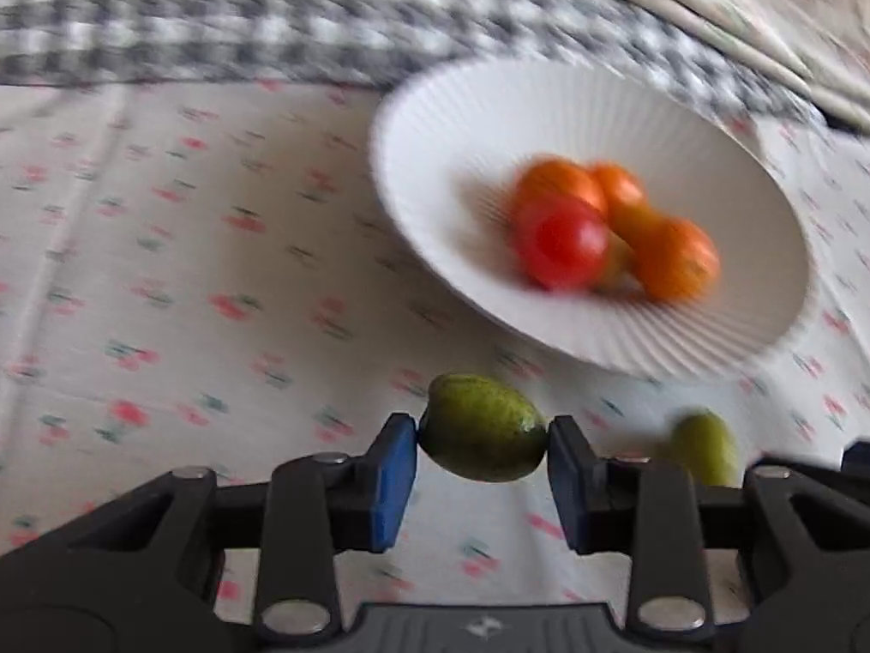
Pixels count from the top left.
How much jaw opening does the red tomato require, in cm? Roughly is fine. 4 centimeters
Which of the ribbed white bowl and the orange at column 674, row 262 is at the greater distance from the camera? the ribbed white bowl
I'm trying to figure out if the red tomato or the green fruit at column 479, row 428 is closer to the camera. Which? the green fruit
